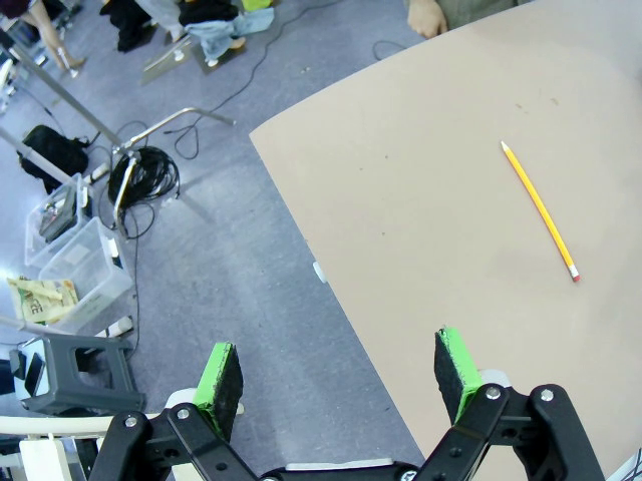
Please give distance of pixel (x=469, y=173) from pixel (x=114, y=190).
[a] 12.1 feet [b] 6.0 feet
Answer: [b] 6.0 feet
Please give distance of pixel (x=161, y=63) from pixel (x=124, y=32).
[a] 10.7 feet [b] 1.9 feet [c] 6.0 feet [d] 3.4 feet
Answer: [b] 1.9 feet
Please give distance of pixel (x=275, y=192) from pixel (x=315, y=339).
[a] 1.1 feet [b] 2.0 feet
Answer: [b] 2.0 feet
Depth estimate for pixel (x=275, y=192), please.
[a] 4.8 feet [b] 9.7 feet
Answer: [a] 4.8 feet
Of the two, pixel (x=114, y=190) and pixel (x=124, y=32), which one is farther back?
[a] pixel (x=124, y=32) [b] pixel (x=114, y=190)
Answer: [a] pixel (x=124, y=32)
